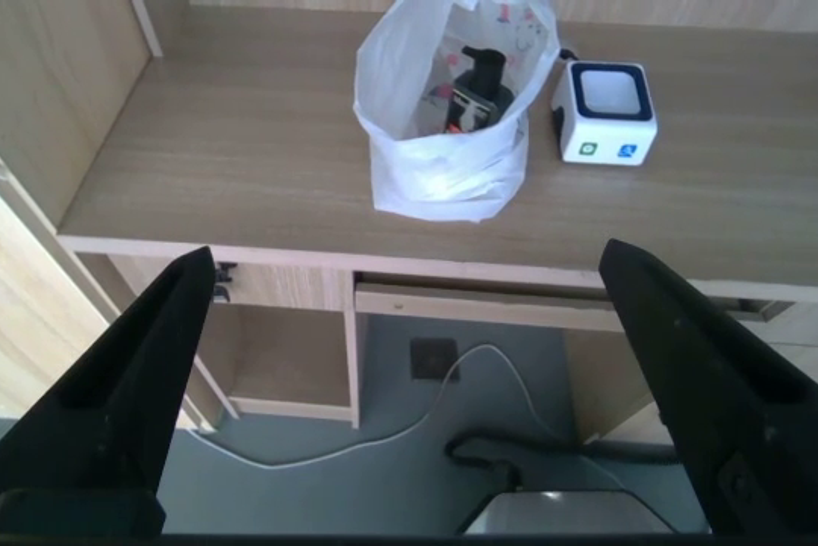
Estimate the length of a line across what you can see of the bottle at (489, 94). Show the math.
True size ~ 6.0 cm
Endpoints: (453, 88), (513, 99)
Apparent size = sqrt((513 - 453)**2 + (99 - 88)**2) = 61 px
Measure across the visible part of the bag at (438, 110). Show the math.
True size ~ 16.3 cm
Endpoints: (355, 110), (524, 110)
Apparent size = 524 - 355 = 169 px
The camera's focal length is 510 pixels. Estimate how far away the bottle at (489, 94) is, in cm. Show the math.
Depth = focal length * true size / apparent size = 510 * 6.0 / 61 = 50.2 cm
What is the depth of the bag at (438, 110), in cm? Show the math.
Depth = focal length * true size / apparent size = 510 * 16.3 / 169 = 49.2 cm
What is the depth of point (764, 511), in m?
0.08
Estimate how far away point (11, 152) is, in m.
0.45
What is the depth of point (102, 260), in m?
0.60
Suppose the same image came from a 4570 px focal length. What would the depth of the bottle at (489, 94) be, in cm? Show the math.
Depth = focal length * true size / apparent size = 4570 * 6.0 / 61 = 449.5 cm
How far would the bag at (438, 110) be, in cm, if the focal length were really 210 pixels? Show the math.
Depth = focal length * true size / apparent size = 210 * 16.3 / 169 = 20.3 cm
